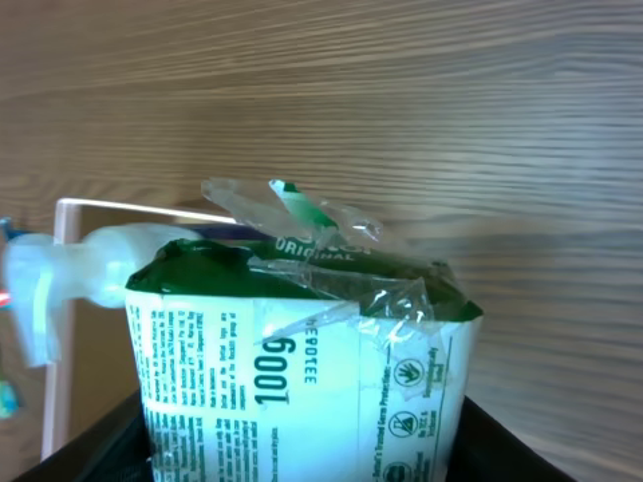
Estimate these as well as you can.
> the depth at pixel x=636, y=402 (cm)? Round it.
23 cm
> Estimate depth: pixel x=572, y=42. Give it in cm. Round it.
24 cm
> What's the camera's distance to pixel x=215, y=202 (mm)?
321 mm
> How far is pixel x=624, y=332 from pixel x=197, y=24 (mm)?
360 mm
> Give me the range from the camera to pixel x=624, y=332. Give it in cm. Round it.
23 cm
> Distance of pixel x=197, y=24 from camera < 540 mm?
yes
